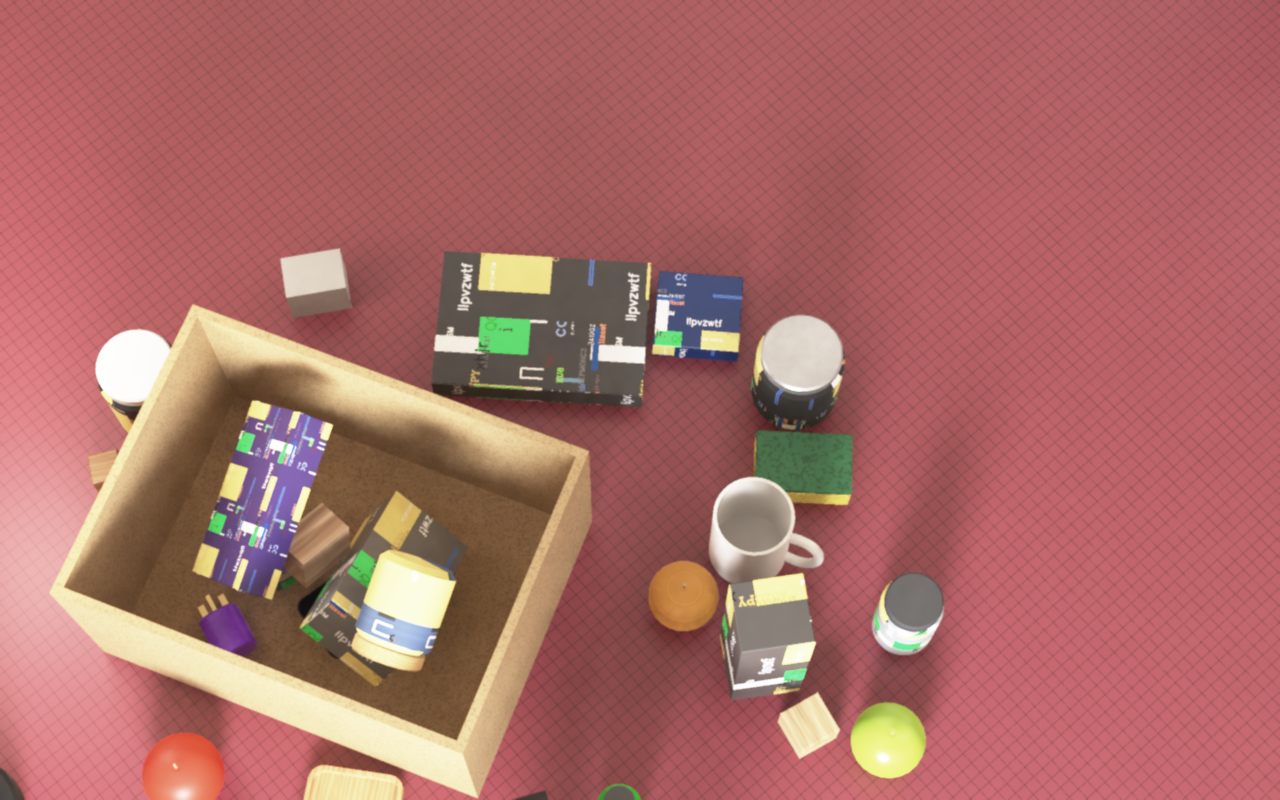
The Euclidean distance from the jar near (797,372) to the sponge near (806,464) measures 0.10 metres.
In camera coordinates, the mug near (756,528) has a depth of 2.21 metres.
From the viewpoint of this photo, the spot at (169,750) is 2.06 metres away.
The camera depth at the sponge near (806,464) is 2.20 metres.
